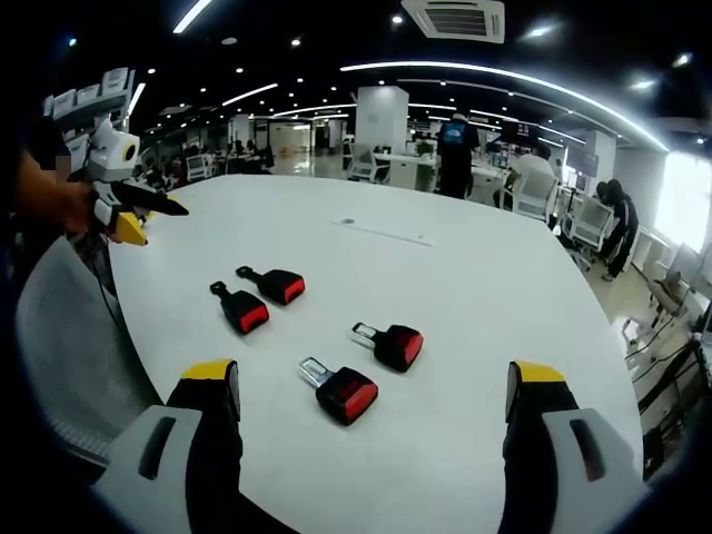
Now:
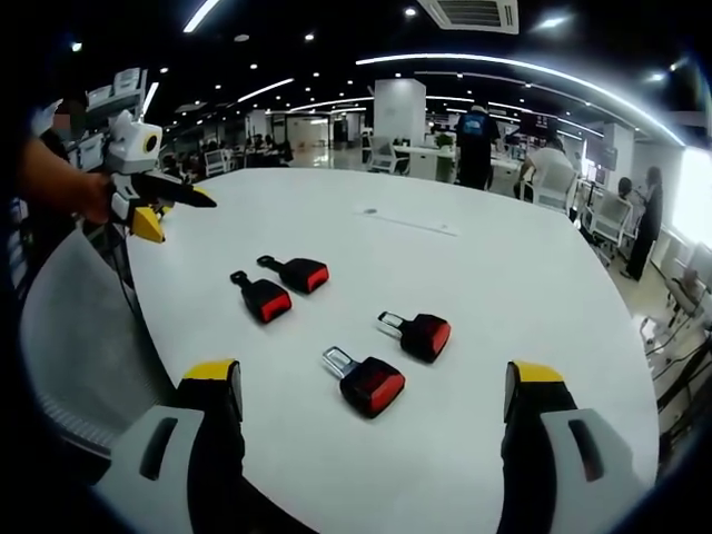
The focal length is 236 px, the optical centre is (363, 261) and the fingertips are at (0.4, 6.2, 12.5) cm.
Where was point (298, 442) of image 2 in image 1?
[278, 448]
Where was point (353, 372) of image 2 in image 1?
[328, 381]
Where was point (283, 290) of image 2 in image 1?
[260, 302]
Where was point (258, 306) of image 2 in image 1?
[237, 317]
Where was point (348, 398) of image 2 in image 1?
[324, 407]
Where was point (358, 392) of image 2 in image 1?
[333, 401]
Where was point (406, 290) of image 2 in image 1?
[382, 300]
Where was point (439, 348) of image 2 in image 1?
[412, 359]
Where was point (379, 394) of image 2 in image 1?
[353, 402]
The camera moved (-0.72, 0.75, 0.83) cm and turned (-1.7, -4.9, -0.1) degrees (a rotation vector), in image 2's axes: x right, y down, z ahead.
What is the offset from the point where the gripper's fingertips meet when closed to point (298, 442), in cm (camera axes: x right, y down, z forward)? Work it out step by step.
In image 1: (278, 448)
Lens distortion: too large to triangulate
Estimated depth ≈ 16.3 cm
Right of the camera ≈ -5.9 cm
Down from the camera ≈ 16.6 cm
Offset = (right, down, depth) − fingertips = (-5.9, 16.6, 16.3) − (0.4, 6.2, 12.5) = (-6.3, 10.4, 3.8) cm
Would the fingertips close on that exact spot? no
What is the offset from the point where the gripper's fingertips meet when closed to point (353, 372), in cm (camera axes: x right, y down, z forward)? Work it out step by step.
In image 1: (328, 381)
Lens distortion: small
Without the rotation = (328, 381) rotated by (1.7, 4.9, 0.1) degrees = (349, 371)
Shift in x = 349 − 353 = -4 px, too small to triangulate
Estimated depth ≈ 21.1 cm
Right of the camera ≈ -1.0 cm
Down from the camera ≈ 10.7 cm
Offset = (right, down, depth) − fingertips = (-1.0, 10.7, 21.1) − (0.4, 6.2, 12.5) = (-1.4, 4.5, 8.6) cm
Would the fingertips close on that exact spot? no
